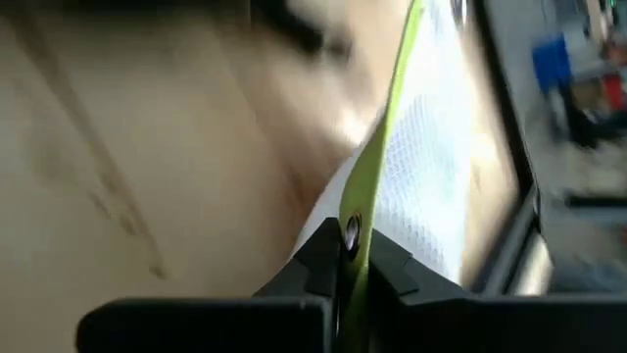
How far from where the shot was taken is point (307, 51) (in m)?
0.239

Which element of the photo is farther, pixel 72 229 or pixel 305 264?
pixel 72 229

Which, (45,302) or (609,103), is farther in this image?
(609,103)

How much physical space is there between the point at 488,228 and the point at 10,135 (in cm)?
47.1

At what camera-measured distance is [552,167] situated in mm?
3337

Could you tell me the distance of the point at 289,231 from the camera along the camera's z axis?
212mm

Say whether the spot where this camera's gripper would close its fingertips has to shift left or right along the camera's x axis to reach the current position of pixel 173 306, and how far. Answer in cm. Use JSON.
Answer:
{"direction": "left", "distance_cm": 2.6}

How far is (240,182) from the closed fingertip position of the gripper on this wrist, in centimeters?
10.1

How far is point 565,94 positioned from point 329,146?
4.035m

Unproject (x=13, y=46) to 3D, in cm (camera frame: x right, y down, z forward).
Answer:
(-12.5, -5.5, 13.1)

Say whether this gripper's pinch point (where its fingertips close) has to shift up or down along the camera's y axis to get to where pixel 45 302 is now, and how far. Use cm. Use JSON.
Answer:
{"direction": "down", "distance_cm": 3.3}

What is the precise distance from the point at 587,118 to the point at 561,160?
52.3 centimetres

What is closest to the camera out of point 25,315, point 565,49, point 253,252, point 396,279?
point 396,279

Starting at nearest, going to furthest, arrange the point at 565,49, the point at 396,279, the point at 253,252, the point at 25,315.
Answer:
the point at 396,279, the point at 25,315, the point at 253,252, the point at 565,49

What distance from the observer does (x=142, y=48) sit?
163 millimetres

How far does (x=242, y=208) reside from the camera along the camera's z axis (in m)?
0.192

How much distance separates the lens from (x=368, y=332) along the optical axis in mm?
75

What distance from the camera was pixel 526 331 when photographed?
0.035 m

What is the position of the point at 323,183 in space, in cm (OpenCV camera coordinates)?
(0.7, 0.4, 23.7)

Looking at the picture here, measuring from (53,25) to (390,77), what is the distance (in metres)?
0.255

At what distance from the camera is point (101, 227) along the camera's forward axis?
0.144m

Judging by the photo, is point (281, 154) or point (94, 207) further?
point (281, 154)

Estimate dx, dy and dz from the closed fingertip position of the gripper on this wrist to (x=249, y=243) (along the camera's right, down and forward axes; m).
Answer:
(-0.050, 0.021, 0.083)

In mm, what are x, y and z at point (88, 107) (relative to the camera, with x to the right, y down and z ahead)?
(-105, -33, 146)

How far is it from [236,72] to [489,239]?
390mm

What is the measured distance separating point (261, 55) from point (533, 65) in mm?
3961

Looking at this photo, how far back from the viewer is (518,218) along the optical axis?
452 millimetres
